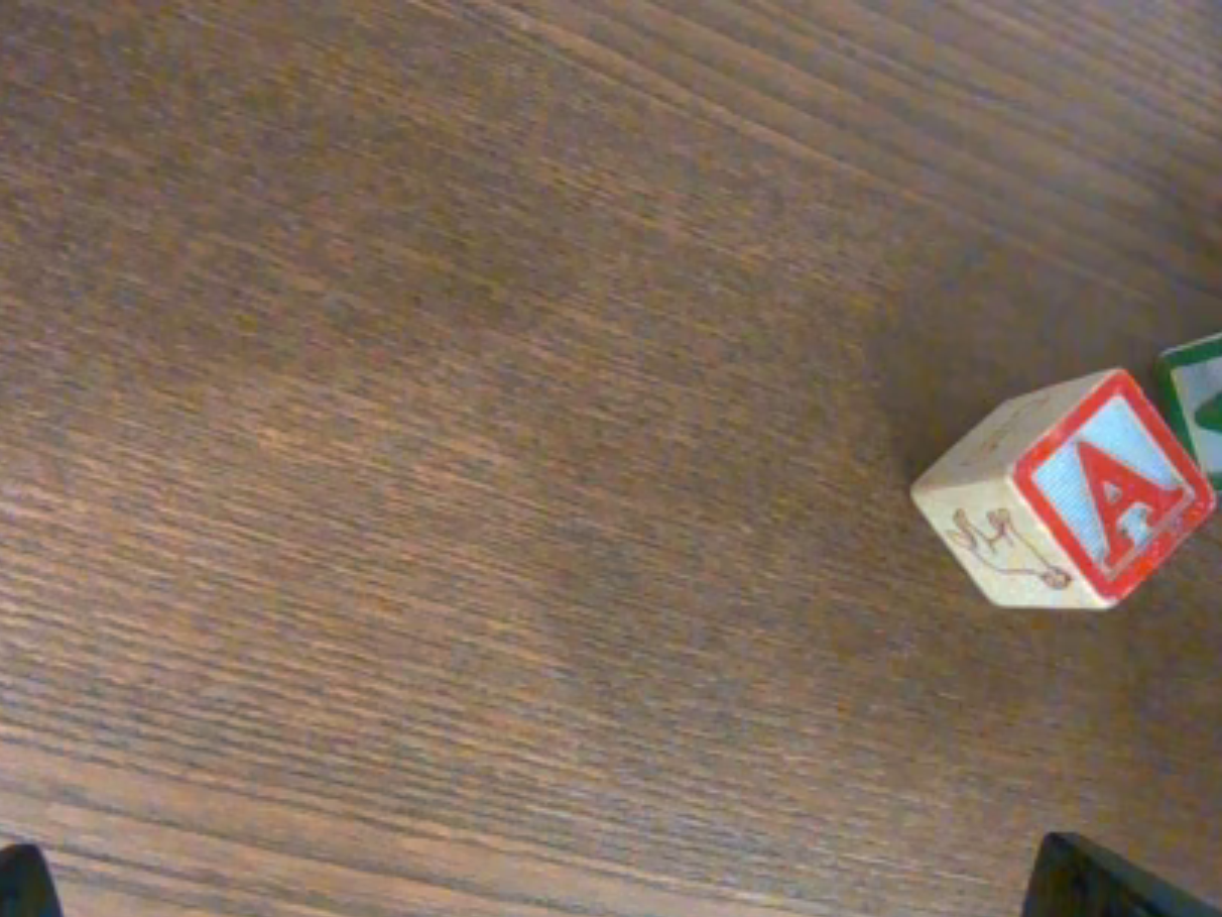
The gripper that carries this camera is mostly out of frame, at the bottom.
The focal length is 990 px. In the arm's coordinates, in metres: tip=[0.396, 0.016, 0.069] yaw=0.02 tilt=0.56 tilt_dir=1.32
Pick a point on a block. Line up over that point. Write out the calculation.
Block: at (1063, 500)
Where the gripper would land: (472, 775)
Error right in the image: about 0.094 m
Error up in the image: about 0.047 m
Image right, in the arm's axes = (cos(yaw), sin(yaw)) = (cos(0.02), sin(0.02)) = (1.000, 0.020)
Image up, in the arm's axes = (-sin(yaw), cos(yaw)) = (-0.020, 1.000)
Move = error right * image right + error up * image up = 0.094 * (1.000, 0.020) + 0.047 * (-0.020, 1.000) = (0.093, 0.049) m
Target = tip + move = (0.396, 0.016) + (0.093, 0.049) = (0.489, 0.065) m
Length of the move = sqrt(0.093^2 + 0.049^2) = 0.105 m
Lined up before the move (within 0.02 m)? 0.105 >= 0.02, so no
